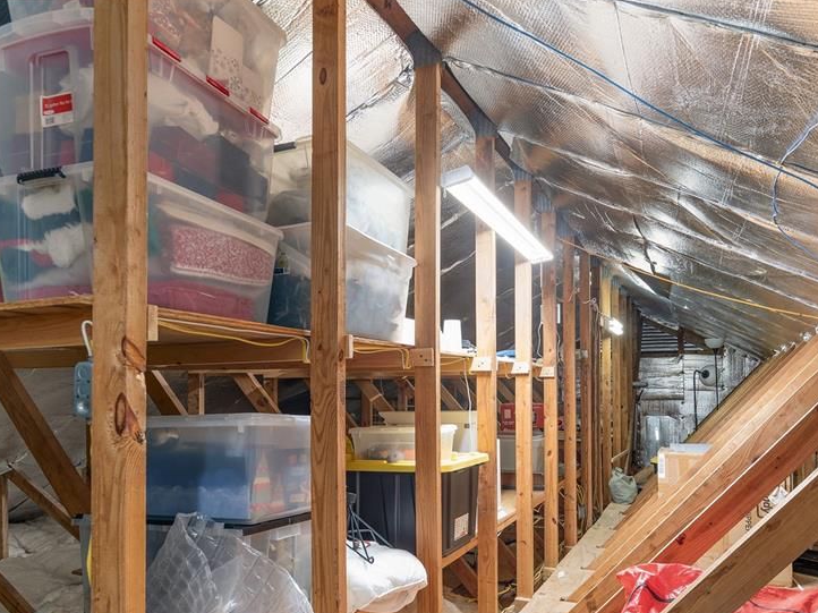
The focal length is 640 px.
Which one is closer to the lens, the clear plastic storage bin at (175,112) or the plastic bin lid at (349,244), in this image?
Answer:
The clear plastic storage bin
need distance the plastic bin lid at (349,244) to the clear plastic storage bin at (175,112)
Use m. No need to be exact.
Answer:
About 0.6 metres
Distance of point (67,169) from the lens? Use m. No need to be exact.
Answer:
About 1.3 metres
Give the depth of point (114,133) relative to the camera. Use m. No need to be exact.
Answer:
About 1.2 metres
